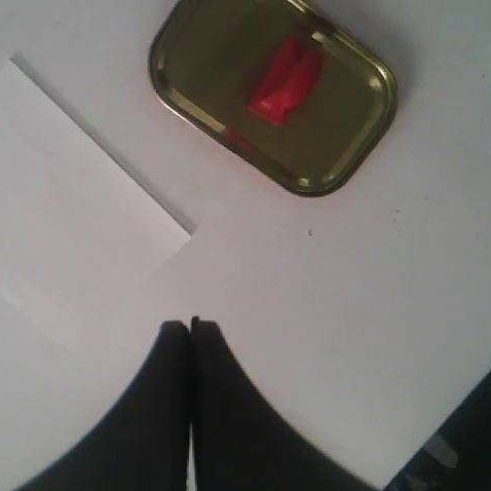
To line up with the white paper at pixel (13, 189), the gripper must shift left.
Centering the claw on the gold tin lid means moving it 16 millimetres right and 64 millimetres up.
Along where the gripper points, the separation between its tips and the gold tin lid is 194 millimetres.
